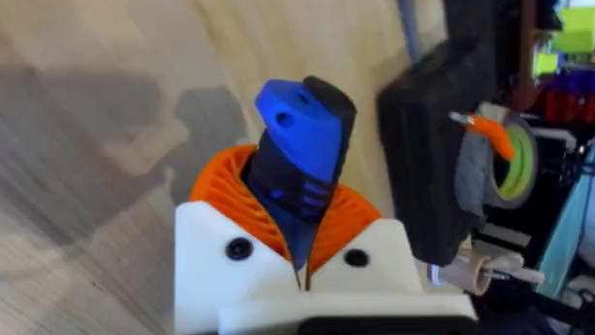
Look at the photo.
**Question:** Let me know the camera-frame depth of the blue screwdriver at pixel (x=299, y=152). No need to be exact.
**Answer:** 6 inches

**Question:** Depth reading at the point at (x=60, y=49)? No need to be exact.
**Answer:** 7 inches

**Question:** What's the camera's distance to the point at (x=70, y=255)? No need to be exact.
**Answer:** 7 inches

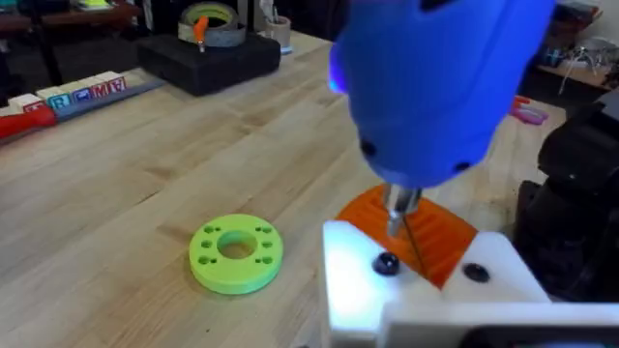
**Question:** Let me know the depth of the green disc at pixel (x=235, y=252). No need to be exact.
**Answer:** 14 inches

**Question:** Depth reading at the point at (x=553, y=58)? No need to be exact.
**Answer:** 75 inches

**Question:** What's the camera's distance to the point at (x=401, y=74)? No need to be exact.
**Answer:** 3 inches

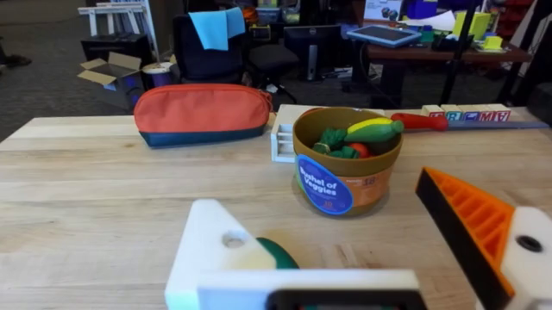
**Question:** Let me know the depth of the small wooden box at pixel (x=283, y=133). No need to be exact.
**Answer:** 20 inches

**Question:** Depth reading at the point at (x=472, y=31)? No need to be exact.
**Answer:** 56 inches

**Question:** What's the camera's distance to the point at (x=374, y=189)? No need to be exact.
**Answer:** 15 inches

